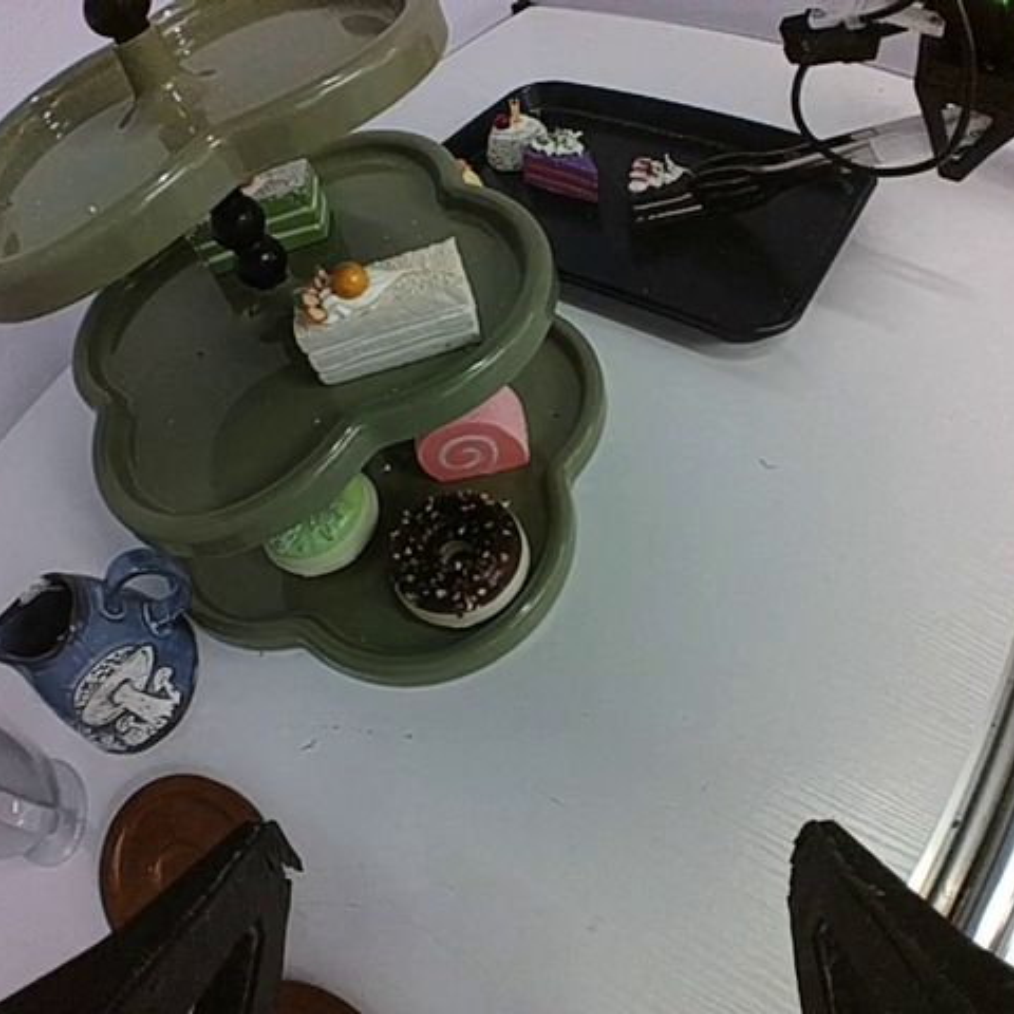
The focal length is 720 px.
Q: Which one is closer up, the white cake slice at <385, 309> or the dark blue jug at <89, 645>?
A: The white cake slice
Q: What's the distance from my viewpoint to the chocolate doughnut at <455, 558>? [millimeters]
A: Roughly 337 millimeters
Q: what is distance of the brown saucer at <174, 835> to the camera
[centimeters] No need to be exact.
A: Roughly 30 centimeters
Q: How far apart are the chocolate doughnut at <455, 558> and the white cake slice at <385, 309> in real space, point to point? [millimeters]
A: Roughly 132 millimeters
